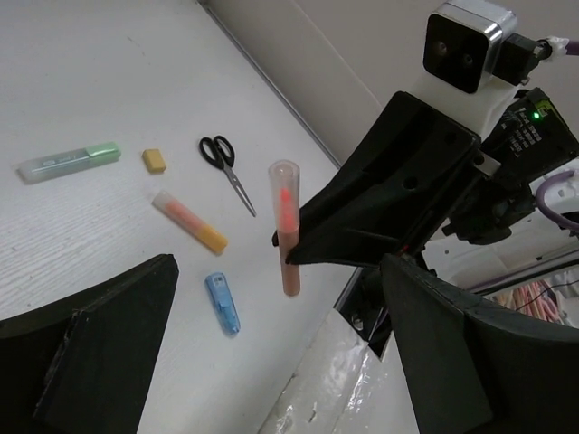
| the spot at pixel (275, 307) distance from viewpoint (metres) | 0.532 |
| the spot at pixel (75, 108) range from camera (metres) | 0.479 |
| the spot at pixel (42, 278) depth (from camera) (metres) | 0.362 |
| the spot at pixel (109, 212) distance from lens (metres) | 0.440 |
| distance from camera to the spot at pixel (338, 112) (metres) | 0.839 |
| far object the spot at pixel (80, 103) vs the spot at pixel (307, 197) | spot at pixel (307, 197) |
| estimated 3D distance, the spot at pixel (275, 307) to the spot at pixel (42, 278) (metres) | 0.297 |
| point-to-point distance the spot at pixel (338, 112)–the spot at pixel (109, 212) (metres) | 0.579 |
